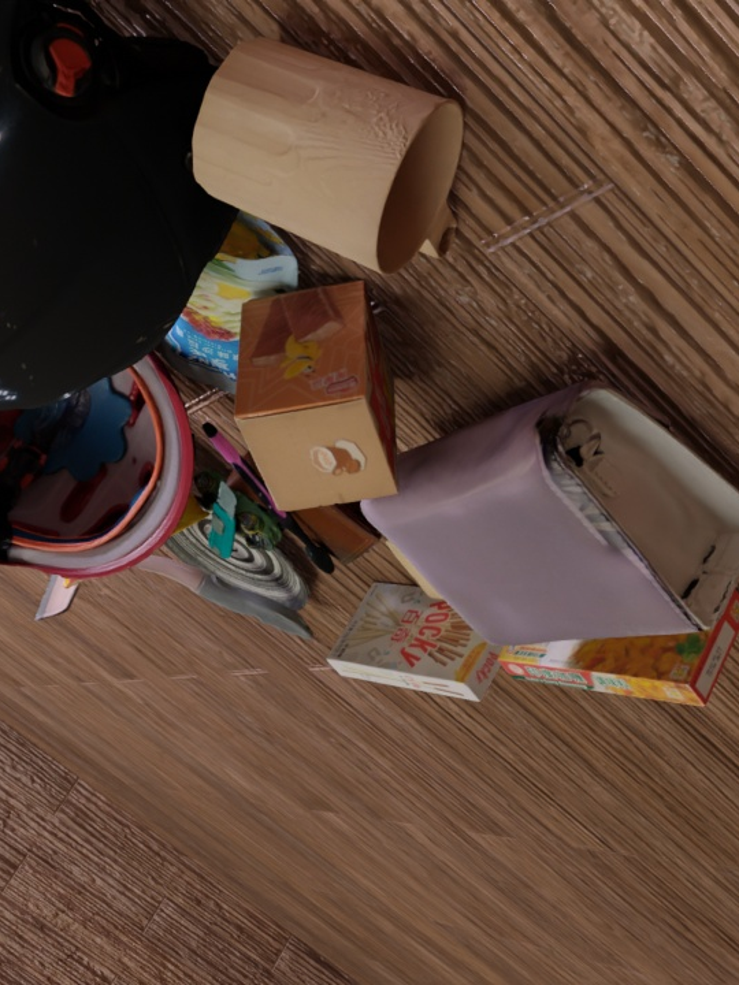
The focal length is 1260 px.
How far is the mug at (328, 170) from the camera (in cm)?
61.4
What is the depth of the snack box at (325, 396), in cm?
75.0
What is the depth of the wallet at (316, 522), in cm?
98.7
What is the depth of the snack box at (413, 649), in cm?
100.4
